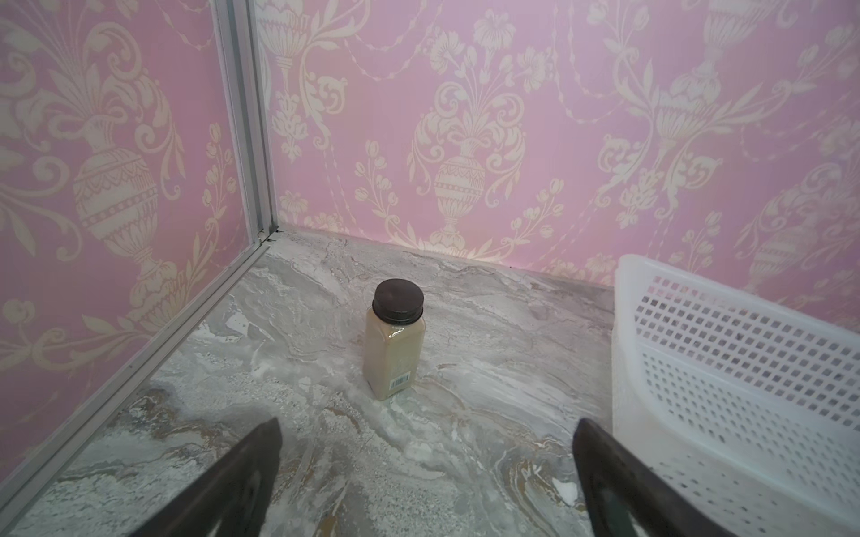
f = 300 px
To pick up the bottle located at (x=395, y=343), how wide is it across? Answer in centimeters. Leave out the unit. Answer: 5.2
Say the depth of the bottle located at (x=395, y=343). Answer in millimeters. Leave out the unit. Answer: 252
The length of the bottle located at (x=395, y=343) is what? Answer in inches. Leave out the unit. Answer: 4.4
